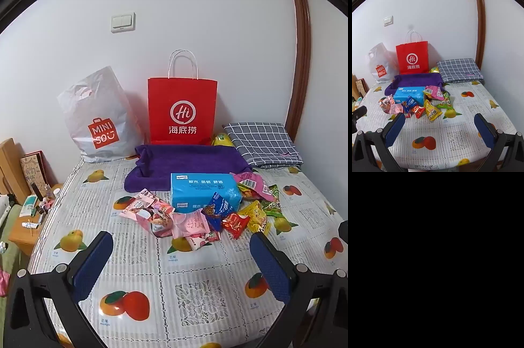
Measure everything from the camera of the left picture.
From the look of it, the round table at (211,308) is 0.189 meters from the camera.
From the look of it, the light blue tissue pack at (203,190) is 0.343 meters from the camera.
From the look of it, the snacks at (211,214) are 0.305 meters from the camera.
From the look of it, the white plastic shopping bag at (96,117) is 0.453 meters from the camera.
